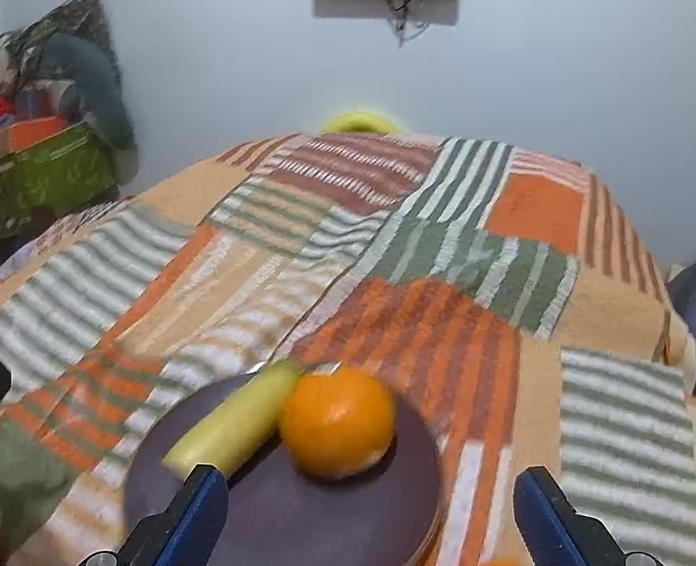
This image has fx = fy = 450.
The camera sees the spot at pixel (379,203) at a depth of 22 in.
The camera sees the spot at pixel (59,156) at a depth of 50 in.
The camera sees the spot at pixel (318,216) at a depth of 21 in.
The camera sees the spot at pixel (30,193) at a depth of 47 in.
The camera sees the spot at pixel (682,409) at a depth of 11 in.
